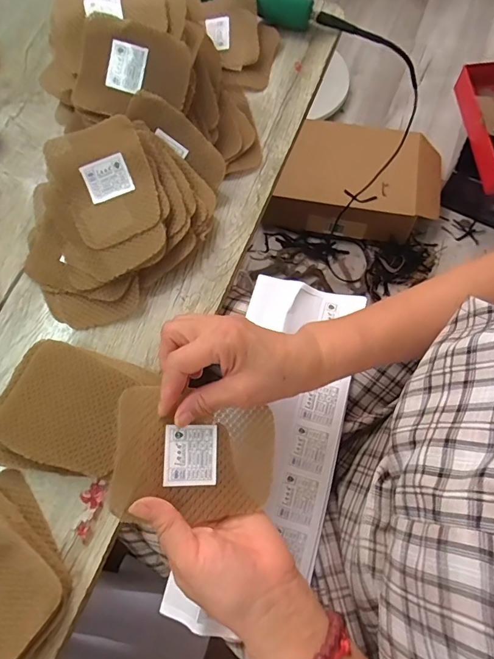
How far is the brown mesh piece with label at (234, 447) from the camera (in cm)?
32.7
